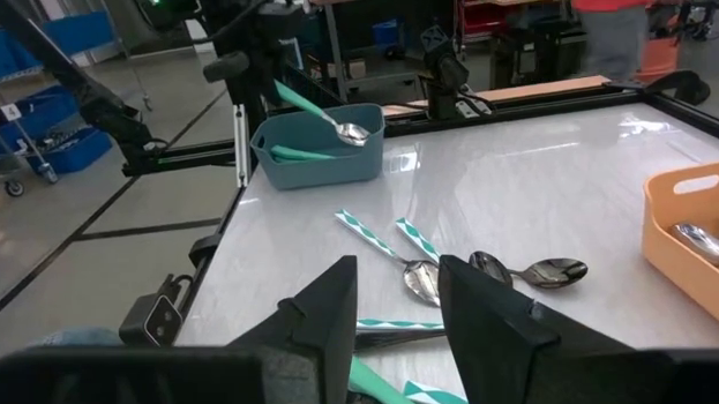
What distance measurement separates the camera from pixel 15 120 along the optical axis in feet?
9.077

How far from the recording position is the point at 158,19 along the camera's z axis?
453mm

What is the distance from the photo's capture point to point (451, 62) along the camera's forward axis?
2.108ft

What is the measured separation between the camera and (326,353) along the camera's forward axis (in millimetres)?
60

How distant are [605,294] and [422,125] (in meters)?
0.430

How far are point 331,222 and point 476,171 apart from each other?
0.230 metres

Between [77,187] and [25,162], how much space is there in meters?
0.697

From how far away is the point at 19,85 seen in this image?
3.423m

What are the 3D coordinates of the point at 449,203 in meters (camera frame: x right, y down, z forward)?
(0.120, 0.002, 0.496)

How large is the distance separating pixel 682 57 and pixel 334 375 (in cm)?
434.2

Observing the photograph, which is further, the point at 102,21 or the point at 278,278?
the point at 102,21

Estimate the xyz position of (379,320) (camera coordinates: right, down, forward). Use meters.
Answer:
(0.019, 0.114, 0.356)

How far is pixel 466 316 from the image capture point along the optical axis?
83mm

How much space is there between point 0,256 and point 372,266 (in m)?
2.701

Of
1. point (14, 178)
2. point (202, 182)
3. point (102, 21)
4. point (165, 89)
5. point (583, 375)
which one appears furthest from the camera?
point (165, 89)

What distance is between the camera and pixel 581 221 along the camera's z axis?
1.412 feet

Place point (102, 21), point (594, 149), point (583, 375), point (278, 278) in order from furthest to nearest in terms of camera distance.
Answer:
1. point (102, 21)
2. point (594, 149)
3. point (278, 278)
4. point (583, 375)

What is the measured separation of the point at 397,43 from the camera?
3119 millimetres

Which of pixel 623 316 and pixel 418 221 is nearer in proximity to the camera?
pixel 623 316

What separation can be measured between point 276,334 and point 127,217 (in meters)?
2.665

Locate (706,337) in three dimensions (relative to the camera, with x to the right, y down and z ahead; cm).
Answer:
(27.7, 10.8, 29.3)

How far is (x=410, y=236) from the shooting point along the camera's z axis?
0.439 meters

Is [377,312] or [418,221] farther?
[418,221]
